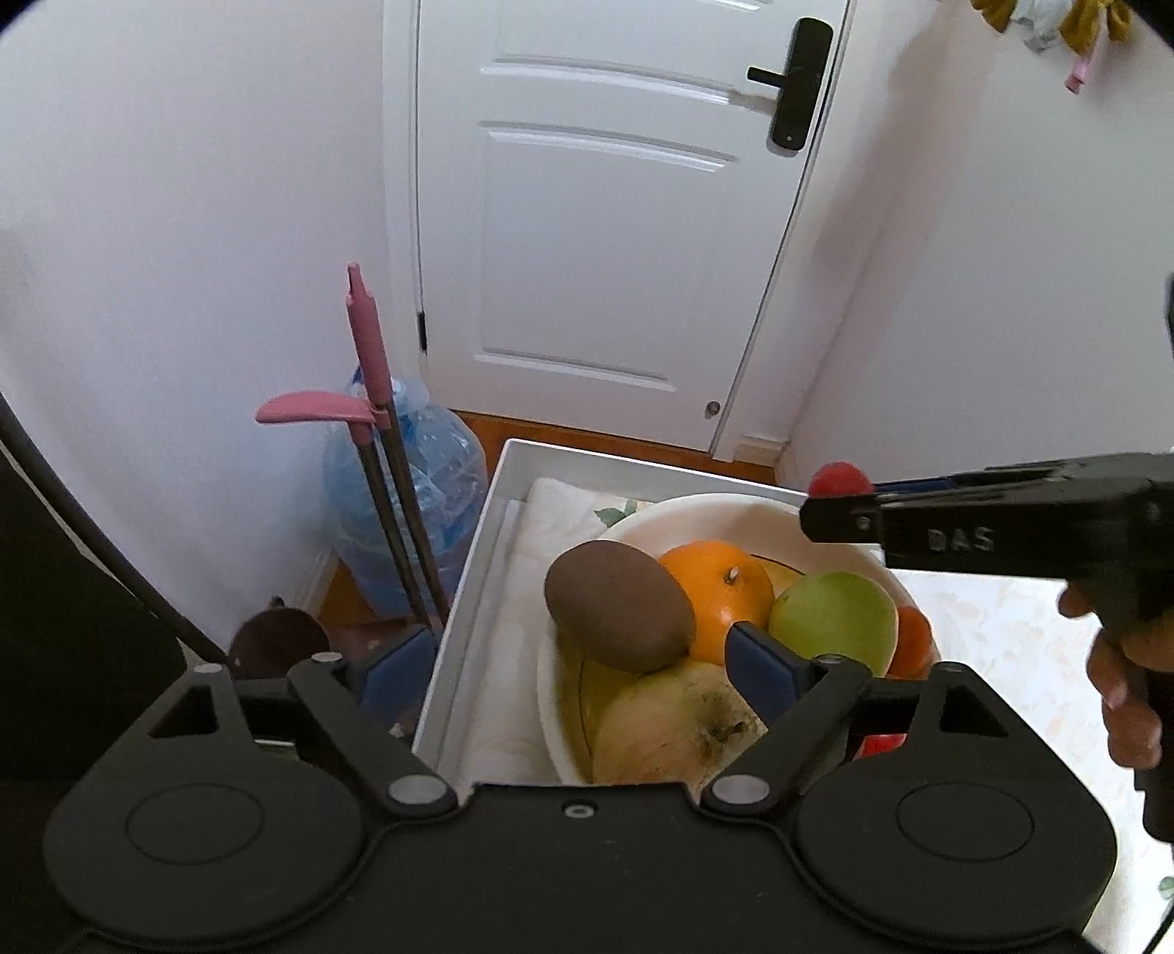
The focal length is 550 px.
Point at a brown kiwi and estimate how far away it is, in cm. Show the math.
Position in the image: (609, 594)
Opposite edges: (566, 552), (676, 662)
Apparent size = √((676 - 566)² + (662 - 552)²) = 156 px
True size ≈ 5.8 cm
Depth = focal length × true size / apparent size = 550 × 5.8 / 156 = 20.4 cm
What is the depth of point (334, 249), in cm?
84.3
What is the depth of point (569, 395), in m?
1.37
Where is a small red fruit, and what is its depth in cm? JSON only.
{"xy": [837, 478], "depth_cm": 20.9}
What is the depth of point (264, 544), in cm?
81.9
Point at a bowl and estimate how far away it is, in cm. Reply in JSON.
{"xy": [577, 687], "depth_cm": 20.9}
